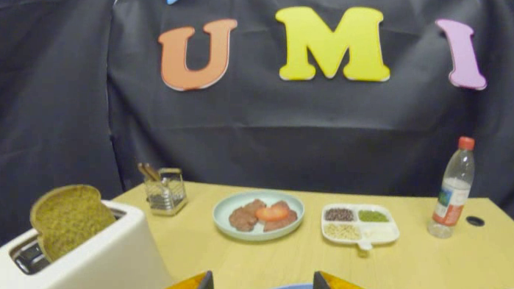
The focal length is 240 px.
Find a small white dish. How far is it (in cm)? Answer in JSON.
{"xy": [270, 196], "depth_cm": 60.9}
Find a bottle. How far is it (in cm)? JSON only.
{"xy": [459, 170], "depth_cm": 34.0}
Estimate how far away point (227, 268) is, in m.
0.36
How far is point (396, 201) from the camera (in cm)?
60.0
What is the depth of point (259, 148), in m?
0.79
